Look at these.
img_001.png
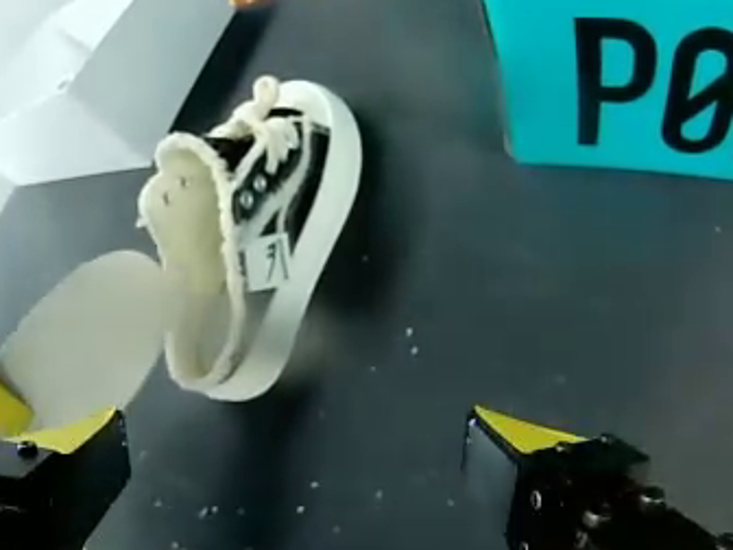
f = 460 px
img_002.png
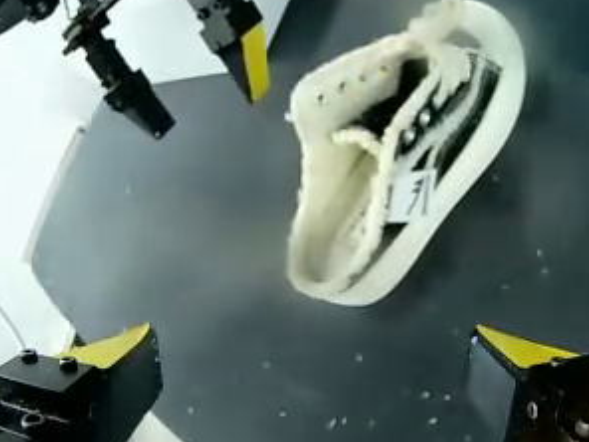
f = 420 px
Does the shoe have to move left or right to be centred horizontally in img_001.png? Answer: right
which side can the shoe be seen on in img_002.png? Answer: right
